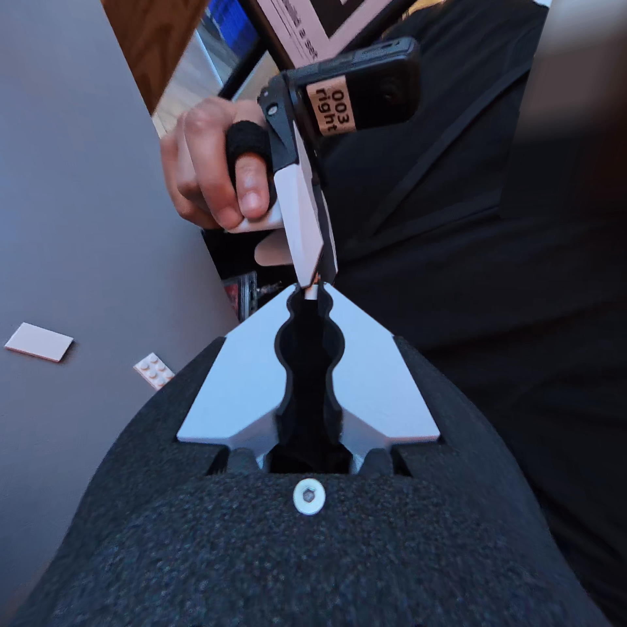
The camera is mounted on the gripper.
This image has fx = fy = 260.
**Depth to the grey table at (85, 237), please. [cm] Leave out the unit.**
19.8

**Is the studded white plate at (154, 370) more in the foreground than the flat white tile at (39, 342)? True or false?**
False

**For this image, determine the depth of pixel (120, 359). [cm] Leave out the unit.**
18.4

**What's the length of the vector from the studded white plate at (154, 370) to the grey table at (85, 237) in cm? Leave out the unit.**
11.3

